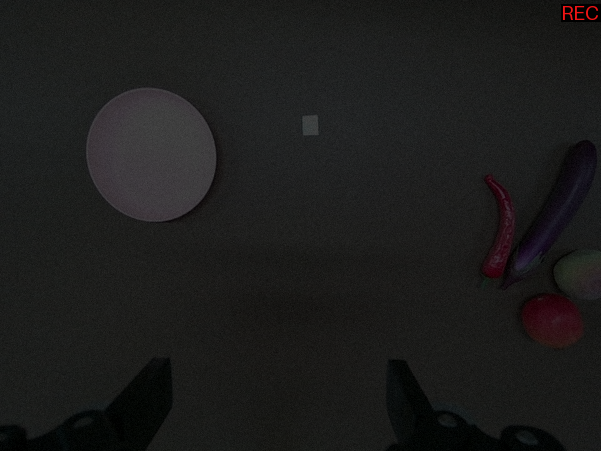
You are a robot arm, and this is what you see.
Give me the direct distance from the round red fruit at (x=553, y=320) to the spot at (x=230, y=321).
The actual distance between the round red fruit at (x=553, y=320) and the spot at (x=230, y=321) is close to 494 mm.

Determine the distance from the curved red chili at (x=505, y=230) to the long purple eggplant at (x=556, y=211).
A straight line from the curved red chili at (x=505, y=230) to the long purple eggplant at (x=556, y=211) would be 74 mm long.

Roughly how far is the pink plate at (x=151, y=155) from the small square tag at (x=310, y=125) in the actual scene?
The distance of the pink plate at (x=151, y=155) from the small square tag at (x=310, y=125) is about 252 mm.

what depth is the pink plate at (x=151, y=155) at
The pink plate at (x=151, y=155) sits 567 mm from the camera.

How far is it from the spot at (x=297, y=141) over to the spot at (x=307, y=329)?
The spot at (x=297, y=141) and the spot at (x=307, y=329) are 304 mm apart.

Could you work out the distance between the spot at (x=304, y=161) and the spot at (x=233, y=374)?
Straight-line distance, the spot at (x=304, y=161) to the spot at (x=233, y=374): 377 mm.

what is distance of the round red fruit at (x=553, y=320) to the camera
Looking through the camera, the round red fruit at (x=553, y=320) is about 528 mm away.

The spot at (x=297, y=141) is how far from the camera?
Seen from the camera, the spot at (x=297, y=141) lies at a depth of 562 mm.

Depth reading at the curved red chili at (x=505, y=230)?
The depth of the curved red chili at (x=505, y=230) is 546 mm.

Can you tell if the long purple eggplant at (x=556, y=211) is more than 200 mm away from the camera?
Yep.

